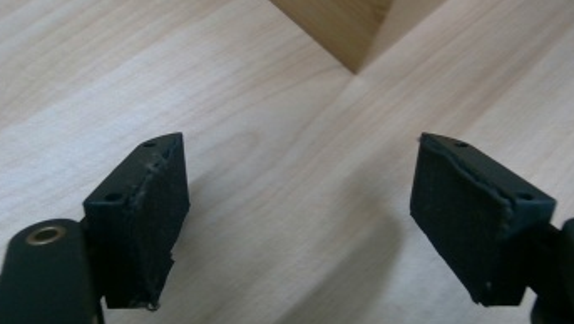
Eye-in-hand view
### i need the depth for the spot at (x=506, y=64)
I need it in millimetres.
140 millimetres from the camera.

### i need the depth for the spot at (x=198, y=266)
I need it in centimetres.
The depth is 9.7 centimetres.

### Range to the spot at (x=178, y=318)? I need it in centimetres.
9.2 centimetres, roughly.

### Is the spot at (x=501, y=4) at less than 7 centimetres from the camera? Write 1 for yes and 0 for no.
0

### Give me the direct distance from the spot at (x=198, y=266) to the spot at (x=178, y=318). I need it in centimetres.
Just about 1.4 centimetres.

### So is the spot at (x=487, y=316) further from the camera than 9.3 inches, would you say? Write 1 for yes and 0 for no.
0

